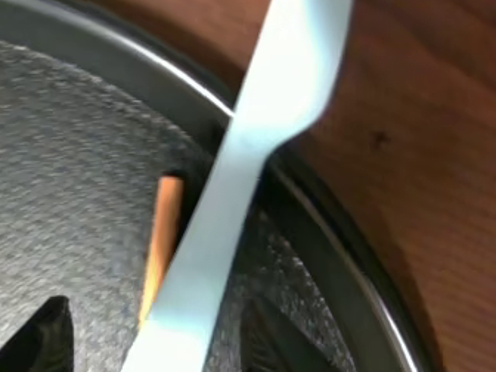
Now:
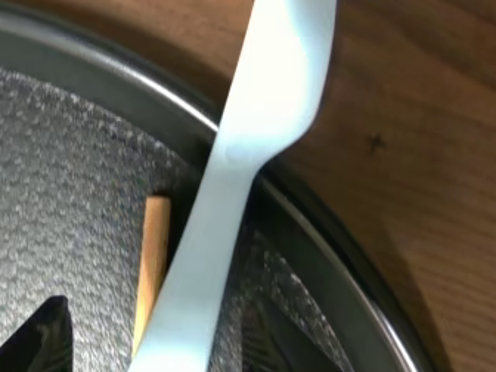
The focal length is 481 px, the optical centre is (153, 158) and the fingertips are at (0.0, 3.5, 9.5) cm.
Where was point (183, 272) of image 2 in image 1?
[194, 247]
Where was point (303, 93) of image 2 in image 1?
[316, 82]
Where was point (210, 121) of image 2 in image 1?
[226, 107]
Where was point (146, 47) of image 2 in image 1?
[167, 34]
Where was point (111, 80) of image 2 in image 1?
[132, 63]
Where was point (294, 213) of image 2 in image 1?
[301, 198]
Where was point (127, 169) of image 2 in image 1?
[142, 149]
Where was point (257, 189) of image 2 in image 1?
[268, 173]
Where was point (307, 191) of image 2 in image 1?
[315, 178]
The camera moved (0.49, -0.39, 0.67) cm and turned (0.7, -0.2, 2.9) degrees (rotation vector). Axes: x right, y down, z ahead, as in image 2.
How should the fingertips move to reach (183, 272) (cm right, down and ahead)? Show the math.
Match in image 1: (194, 247)
Lens distortion: small
Without the rotation = (194, 247) rotated by (-0.7, 0.2, -2.9) degrees = (200, 251)
Parallax in y = 251 - 272 = -21 px
Pixels from centre = 251 - 158 = 93 px
Depth = (focal length × move down - pixels from centre × move ahead) / parallax = (481 × (-0.39) - 93 × 0.67) / (-21) = (-187.59 - 62.31) / (-21) = -249.9 / (-21) = 11.9 cm
Right of the camera = (x - centre x) × depth / focal length = (183 - 153) × 11.9 / 481 = 0.7 cm
Down from the camera = (y - centre y) × depth / focal length = (272 - 158) × 11.9 / 481 = 2.8 cm
Offset = (right, down, depth) - fingertips = (0.7, 2.8, 11.9) - (0.0, 3.5, 9.5) = (0.7, -0.7, 2.4) cm
Between the fingers? no
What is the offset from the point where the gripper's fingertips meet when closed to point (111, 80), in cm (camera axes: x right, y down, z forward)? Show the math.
Match in image 1: (132, 63)
Lens distortion: small
Without the rotation = (132, 63) rotated by (-0.7, 0.2, -2.9) degrees = (129, 70)
Parallax in x = 129 - 111 = 18 px
Pixels from centre = 129 - 153 = -24 px
Depth = (focal length × move right - pixels from centre × move ahead) / parallax = (481 × 0.49 - (-24) × 0.67) / 18 = (235.69 - (-16.08)) / 18 = 251.77 / 18 = 14.0 cm
Right of the camera = (x - centre x) × depth / focal length = (111 - 153) × 14.0 / 481 = -1.2 cm
Down from the camera = (y - centre y) × depth / focal length = (80 - 158) × 14.0 / 481 = -2.3 cm
Offset = (right, down, depth) - fingertips = (-1.2, -2.3, 14.0) - (0.0, 3.5, 9.5) = (-1.2, -5.8, 4.5) cm
Between the fingers? no
